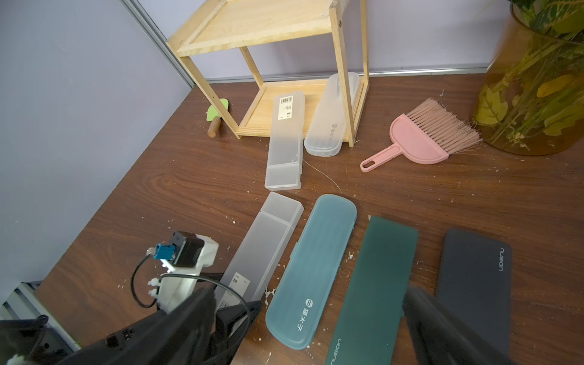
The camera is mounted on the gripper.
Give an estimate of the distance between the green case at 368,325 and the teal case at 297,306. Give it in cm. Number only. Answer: 9.9
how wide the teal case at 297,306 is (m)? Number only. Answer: 0.076
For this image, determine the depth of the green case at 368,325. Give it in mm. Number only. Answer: 260
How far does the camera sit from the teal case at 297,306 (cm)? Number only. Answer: 29.9
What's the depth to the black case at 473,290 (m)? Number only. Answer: 0.245
